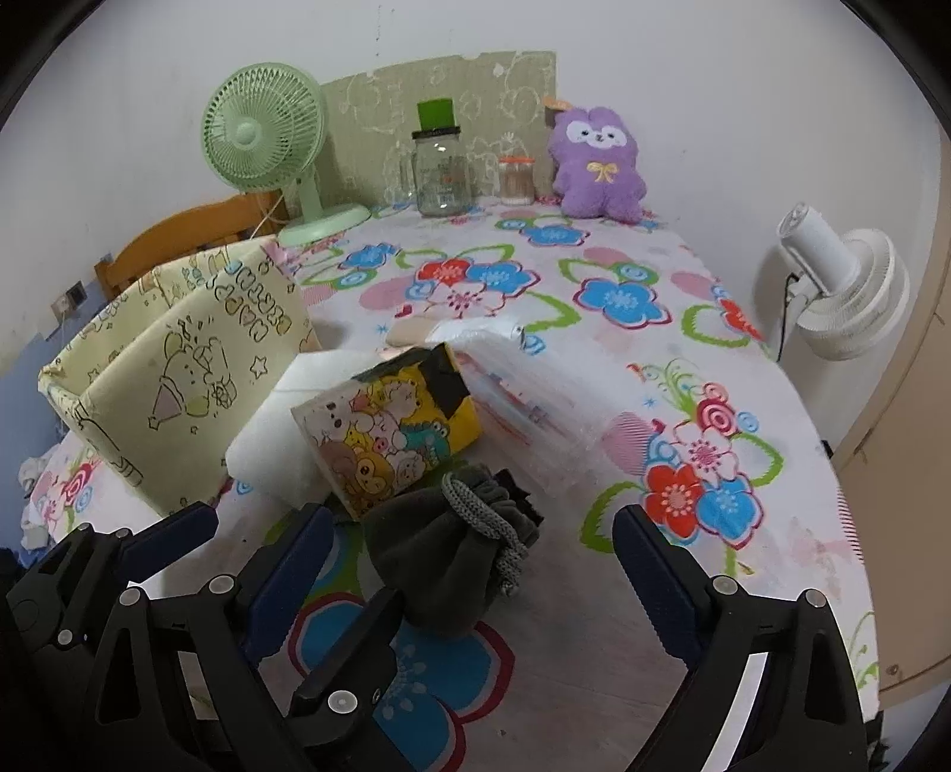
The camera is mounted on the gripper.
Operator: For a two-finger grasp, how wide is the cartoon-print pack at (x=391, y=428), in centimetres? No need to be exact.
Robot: My estimate is 5 cm.
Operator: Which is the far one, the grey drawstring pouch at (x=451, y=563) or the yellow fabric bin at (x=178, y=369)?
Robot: The more distant is the yellow fabric bin.
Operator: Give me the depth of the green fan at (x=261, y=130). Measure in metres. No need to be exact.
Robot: Approximately 0.33 m.
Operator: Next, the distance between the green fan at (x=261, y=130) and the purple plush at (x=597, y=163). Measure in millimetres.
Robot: Close to 472 mm.
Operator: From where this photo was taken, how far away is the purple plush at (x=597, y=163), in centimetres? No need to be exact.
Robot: It's about 41 cm away.
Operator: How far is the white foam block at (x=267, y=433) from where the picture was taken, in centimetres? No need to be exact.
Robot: 16 cm.
